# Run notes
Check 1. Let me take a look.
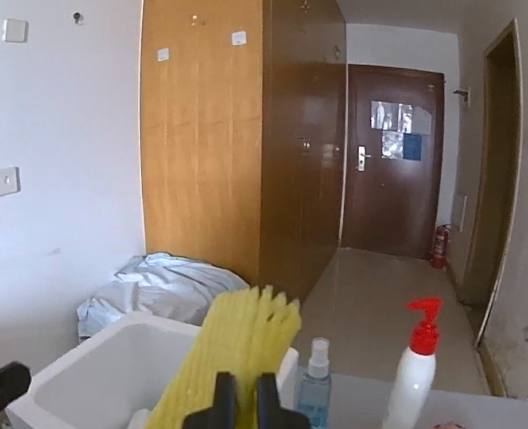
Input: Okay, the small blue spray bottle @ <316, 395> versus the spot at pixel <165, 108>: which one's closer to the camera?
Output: The small blue spray bottle @ <316, 395>
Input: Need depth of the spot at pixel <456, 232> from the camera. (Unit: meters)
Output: 3.05 metres
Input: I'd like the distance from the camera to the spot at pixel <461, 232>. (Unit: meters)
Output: 2.83 metres
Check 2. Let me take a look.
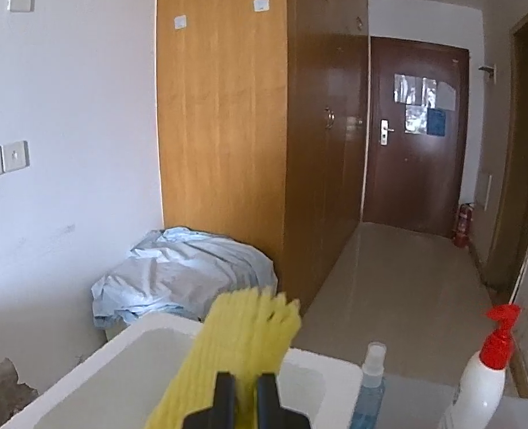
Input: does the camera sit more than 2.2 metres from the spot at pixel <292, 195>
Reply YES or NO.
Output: NO
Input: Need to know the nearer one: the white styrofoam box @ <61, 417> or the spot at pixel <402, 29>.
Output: The white styrofoam box @ <61, 417>
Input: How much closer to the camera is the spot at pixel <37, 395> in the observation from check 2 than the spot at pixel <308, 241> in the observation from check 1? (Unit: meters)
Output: 1.45 metres
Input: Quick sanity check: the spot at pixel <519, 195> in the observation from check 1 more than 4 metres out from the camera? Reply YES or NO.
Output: NO
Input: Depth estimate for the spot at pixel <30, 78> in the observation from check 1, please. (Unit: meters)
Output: 0.96 metres
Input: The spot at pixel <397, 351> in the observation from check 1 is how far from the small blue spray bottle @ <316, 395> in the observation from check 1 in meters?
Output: 1.75 metres
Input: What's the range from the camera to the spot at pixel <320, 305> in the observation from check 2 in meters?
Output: 2.06 metres
